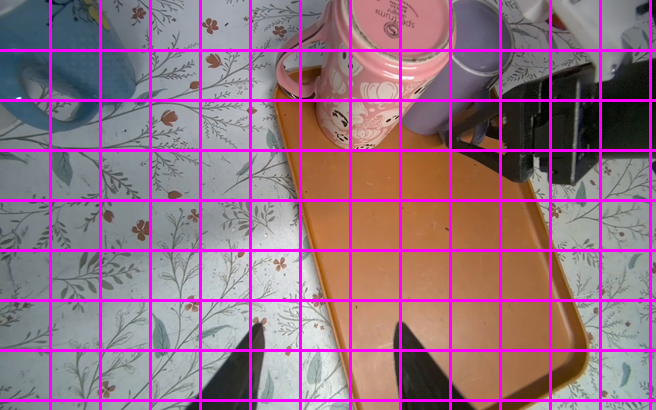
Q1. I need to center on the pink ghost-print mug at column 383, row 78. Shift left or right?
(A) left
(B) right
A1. B

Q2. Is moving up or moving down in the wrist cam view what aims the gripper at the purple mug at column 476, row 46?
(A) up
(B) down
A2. A

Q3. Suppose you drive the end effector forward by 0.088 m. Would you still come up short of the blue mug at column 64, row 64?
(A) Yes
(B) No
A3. A

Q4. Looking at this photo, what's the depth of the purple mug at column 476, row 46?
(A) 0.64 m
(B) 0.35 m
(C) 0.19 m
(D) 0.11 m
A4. C

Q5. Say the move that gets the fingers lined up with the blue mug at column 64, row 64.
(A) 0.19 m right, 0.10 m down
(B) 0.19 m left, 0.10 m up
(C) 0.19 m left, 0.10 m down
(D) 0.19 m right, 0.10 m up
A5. B

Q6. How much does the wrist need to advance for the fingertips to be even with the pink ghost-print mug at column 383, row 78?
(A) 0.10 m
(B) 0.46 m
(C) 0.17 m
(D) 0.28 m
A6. A

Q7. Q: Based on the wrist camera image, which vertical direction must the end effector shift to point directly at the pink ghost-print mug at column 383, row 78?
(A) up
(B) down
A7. A

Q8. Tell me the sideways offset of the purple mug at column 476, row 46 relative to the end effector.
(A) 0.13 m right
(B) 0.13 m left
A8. A

